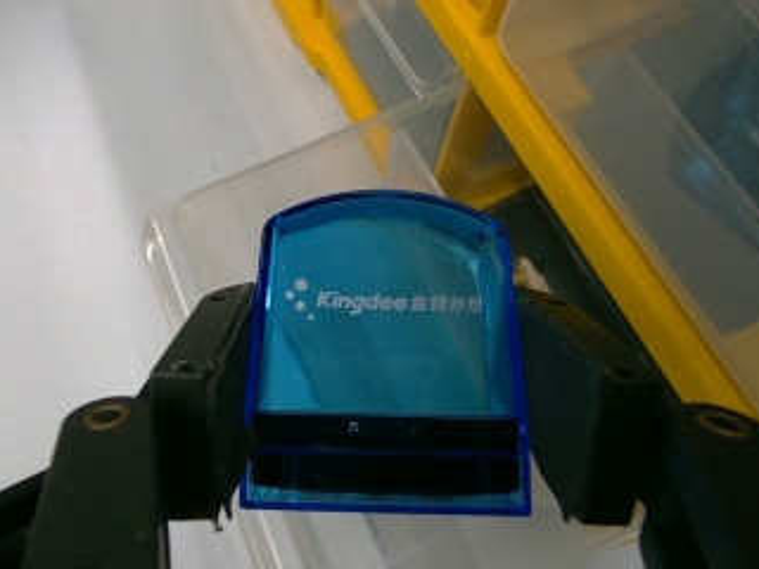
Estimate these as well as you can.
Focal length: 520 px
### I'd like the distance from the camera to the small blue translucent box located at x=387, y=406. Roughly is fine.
The camera is 8 centimetres from the small blue translucent box located at x=387, y=406.

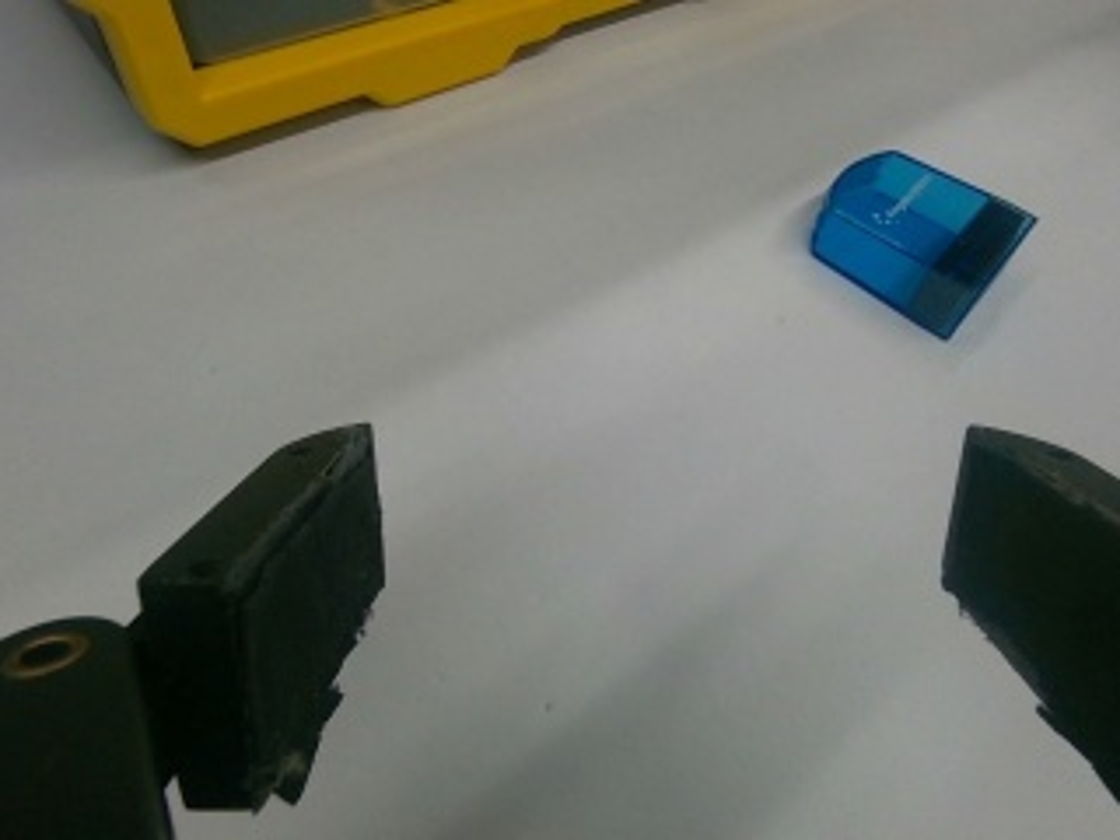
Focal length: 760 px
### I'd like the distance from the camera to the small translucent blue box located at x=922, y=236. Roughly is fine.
The camera is 24 centimetres from the small translucent blue box located at x=922, y=236.

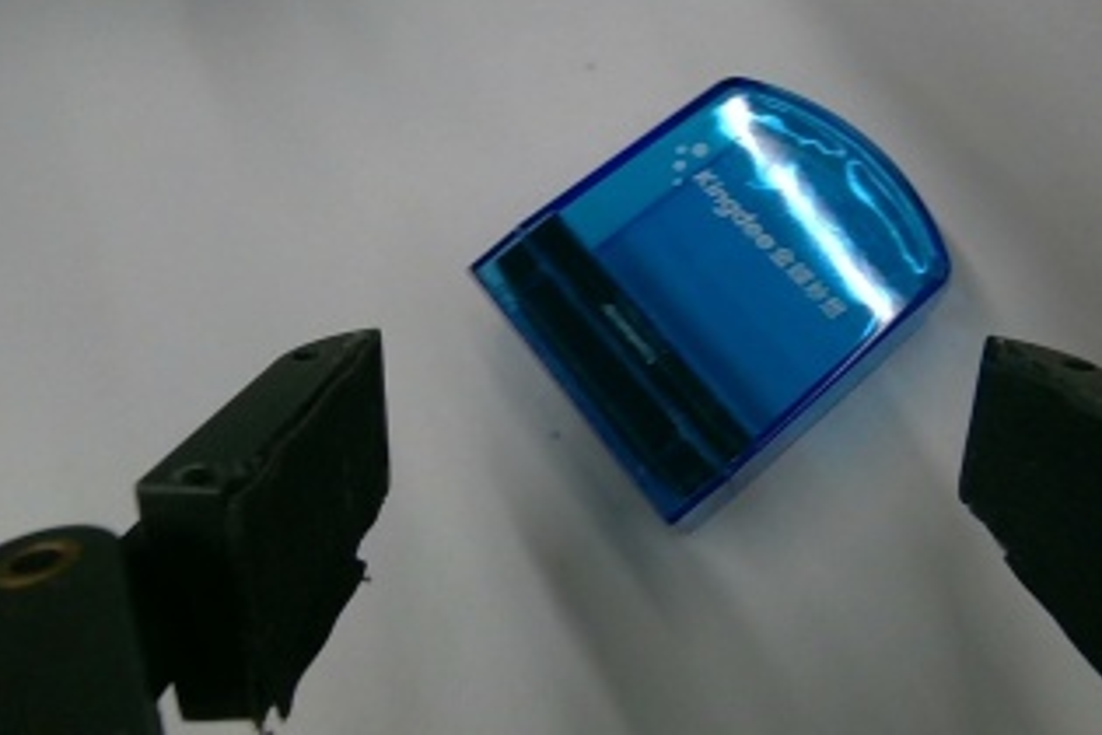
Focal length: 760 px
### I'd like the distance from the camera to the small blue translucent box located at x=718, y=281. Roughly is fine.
The camera is 11 centimetres from the small blue translucent box located at x=718, y=281.

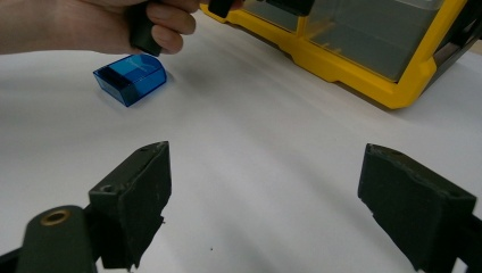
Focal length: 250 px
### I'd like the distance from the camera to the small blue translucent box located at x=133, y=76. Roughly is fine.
The camera is 25 centimetres from the small blue translucent box located at x=133, y=76.

